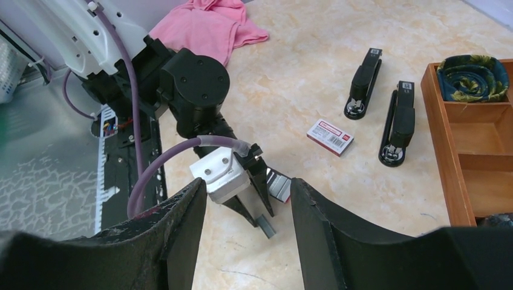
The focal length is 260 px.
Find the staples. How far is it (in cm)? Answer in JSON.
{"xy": [267, 226], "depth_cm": 39.0}
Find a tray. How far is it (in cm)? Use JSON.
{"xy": [451, 151], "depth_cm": 34.2}
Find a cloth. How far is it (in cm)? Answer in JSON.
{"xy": [209, 25], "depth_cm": 64.7}
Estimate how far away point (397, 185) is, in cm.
38.2
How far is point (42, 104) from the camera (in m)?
0.68
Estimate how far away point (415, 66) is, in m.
0.49
